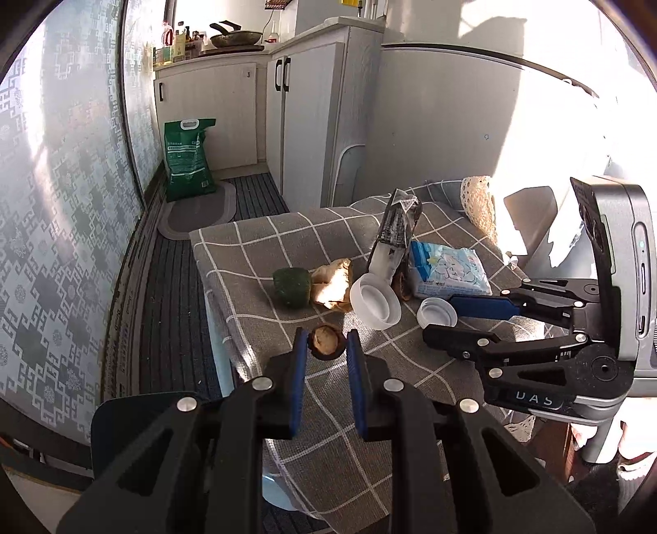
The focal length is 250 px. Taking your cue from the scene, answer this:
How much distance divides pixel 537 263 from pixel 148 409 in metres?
0.579

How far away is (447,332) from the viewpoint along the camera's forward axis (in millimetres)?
144

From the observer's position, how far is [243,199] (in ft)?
3.763

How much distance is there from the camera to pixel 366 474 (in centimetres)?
9.6

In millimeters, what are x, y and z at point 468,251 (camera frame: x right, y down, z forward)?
(134, -20, 209)

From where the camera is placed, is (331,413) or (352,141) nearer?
(331,413)

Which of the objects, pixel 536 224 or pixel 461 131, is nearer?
pixel 536 224

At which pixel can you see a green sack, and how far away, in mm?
[189,158], 1030 mm

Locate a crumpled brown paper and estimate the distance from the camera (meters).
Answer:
(334,283), 0.177 meters

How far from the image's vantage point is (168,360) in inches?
21.64

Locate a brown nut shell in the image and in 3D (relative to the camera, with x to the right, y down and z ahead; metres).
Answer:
(326, 341), at (0.000, 0.037, 0.130)

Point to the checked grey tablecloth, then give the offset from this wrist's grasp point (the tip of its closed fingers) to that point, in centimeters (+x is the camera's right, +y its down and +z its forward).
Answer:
[255, 263], offset (-5.5, -4.2, 6.1)

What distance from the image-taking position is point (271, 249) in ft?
0.673

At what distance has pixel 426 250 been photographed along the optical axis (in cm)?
20.7

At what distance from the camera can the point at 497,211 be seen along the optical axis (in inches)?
9.64

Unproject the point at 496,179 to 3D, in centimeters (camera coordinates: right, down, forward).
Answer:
(20.2, -11.0, 23.4)

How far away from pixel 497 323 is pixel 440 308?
0.170 ft

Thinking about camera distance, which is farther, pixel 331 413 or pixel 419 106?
pixel 419 106

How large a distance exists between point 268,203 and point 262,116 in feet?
1.679

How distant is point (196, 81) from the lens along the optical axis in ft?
2.777

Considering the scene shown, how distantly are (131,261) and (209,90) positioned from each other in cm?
90.9
